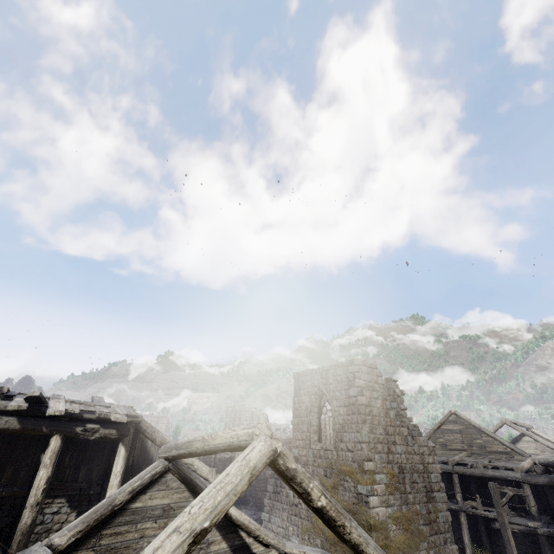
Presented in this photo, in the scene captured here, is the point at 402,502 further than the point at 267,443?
Yes

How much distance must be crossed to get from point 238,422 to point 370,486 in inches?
1537

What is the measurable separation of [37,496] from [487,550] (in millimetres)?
26426

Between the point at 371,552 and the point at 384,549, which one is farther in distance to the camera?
the point at 384,549

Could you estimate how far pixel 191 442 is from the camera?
6965mm

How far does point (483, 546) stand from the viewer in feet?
61.9

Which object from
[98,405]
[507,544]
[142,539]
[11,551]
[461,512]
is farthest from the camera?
[461,512]

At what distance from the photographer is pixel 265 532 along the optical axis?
8812 millimetres

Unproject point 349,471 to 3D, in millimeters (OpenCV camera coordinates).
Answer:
(3561, 9575, 13648)

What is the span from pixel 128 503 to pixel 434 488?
1554 cm

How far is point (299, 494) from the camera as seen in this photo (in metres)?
5.16

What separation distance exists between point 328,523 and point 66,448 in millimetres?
11512

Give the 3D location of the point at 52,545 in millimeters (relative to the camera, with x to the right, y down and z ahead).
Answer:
(-4663, 5579, 5750)

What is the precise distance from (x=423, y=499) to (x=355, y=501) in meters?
4.09

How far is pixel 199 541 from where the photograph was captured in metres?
3.60

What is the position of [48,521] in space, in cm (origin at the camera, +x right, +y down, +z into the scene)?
(-847, 904, 1024)

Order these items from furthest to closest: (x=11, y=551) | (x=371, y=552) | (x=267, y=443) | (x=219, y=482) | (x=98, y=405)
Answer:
1. (x=98, y=405)
2. (x=11, y=551)
3. (x=371, y=552)
4. (x=267, y=443)
5. (x=219, y=482)

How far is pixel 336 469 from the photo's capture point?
14.3 meters

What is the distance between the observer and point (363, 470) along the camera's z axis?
13.0m

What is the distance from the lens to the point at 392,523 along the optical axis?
12.5 meters

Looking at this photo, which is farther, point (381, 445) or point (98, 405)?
point (381, 445)

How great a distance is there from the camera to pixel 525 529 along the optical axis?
1630 cm

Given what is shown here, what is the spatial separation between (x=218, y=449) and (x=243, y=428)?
40.2 inches
